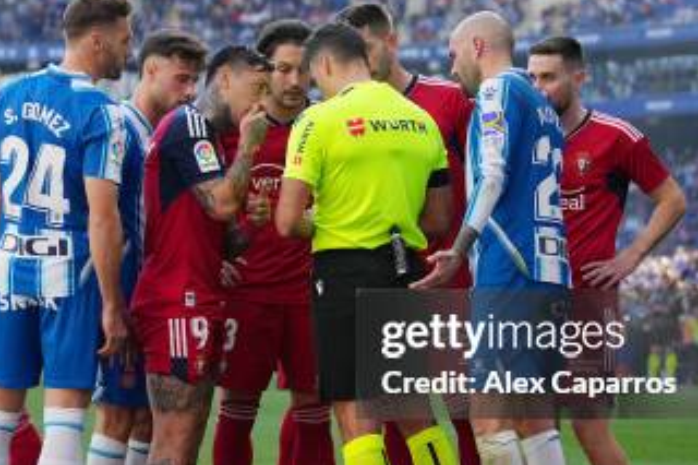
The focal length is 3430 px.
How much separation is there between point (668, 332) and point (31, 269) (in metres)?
38.2

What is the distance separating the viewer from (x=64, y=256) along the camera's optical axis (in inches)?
546

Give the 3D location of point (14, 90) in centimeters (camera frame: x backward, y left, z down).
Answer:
(-1404, 137, -58)

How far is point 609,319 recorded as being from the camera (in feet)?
50.8

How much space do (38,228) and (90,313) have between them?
0.41 meters

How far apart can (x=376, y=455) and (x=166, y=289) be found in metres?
1.52

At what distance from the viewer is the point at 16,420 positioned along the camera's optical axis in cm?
1418

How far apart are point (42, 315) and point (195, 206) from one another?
3.22ft

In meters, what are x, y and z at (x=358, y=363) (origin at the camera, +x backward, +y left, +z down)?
(-13.40, -0.04, 0.51)

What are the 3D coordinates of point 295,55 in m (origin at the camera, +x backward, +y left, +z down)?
(-15.62, 0.24, -0.80)

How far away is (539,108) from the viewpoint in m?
14.2

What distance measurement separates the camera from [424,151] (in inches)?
539

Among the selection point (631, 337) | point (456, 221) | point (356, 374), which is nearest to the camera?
point (356, 374)

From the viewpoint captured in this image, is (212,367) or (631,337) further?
(631,337)

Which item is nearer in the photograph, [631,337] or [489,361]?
[489,361]

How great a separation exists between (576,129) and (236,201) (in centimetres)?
269

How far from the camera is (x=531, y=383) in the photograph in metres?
13.8

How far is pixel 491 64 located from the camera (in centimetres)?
1444

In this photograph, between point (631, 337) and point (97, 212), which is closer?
point (97, 212)

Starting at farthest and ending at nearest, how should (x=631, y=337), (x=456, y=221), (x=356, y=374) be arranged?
(x=631, y=337)
(x=456, y=221)
(x=356, y=374)

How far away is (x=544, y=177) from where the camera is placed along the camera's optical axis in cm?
1420

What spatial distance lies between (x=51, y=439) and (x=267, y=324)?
2.14 meters

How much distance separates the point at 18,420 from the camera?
49.5 feet
